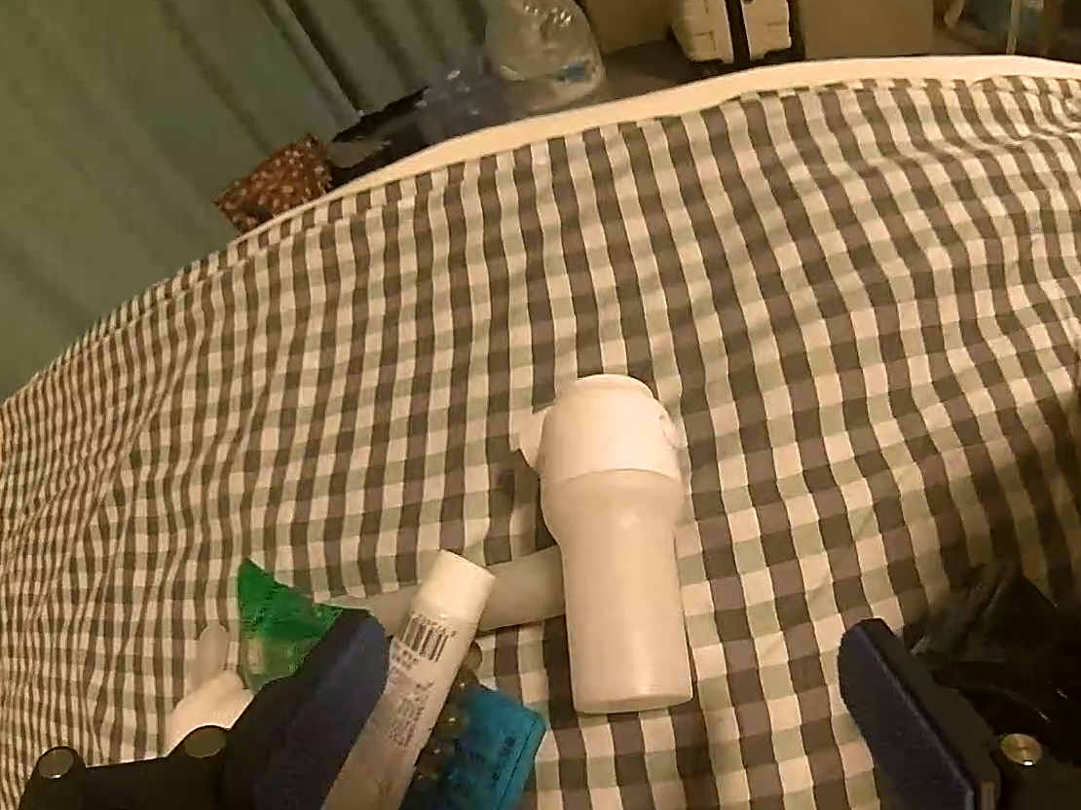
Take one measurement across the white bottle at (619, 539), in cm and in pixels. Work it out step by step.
True size ≈ 9.5 cm
Edge pixels: (587, 378), (653, 709)
Size in pixels = √((653 − 587)² + (709 − 378)²) = 338 px
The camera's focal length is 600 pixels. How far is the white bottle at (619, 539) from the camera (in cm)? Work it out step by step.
Distance = focal length × true size / size in pixels = 600 × 9.5 / 338 = 16.9 cm
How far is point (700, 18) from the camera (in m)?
1.13
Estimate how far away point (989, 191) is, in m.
0.20
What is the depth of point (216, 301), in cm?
28.4
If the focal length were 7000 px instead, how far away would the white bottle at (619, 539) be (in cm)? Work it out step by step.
Distance = focal length × true size / size in pixels = 7000 × 9.5 / 338 = 196.7 cm
